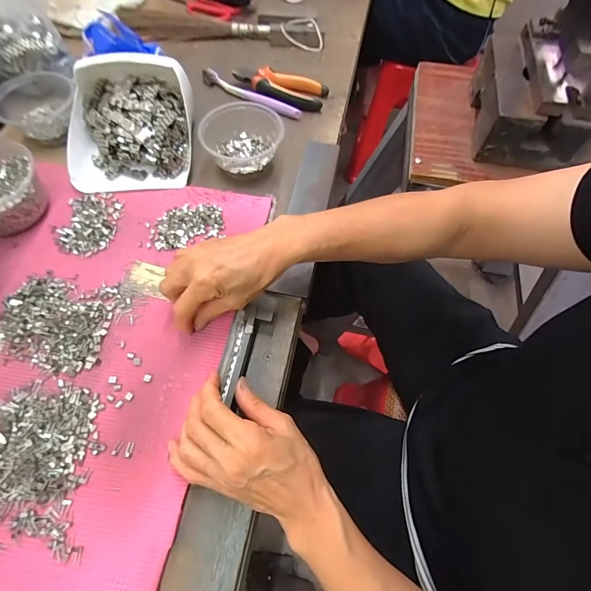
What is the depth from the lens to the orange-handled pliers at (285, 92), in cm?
53.6
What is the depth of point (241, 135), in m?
0.43
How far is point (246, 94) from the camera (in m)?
0.52
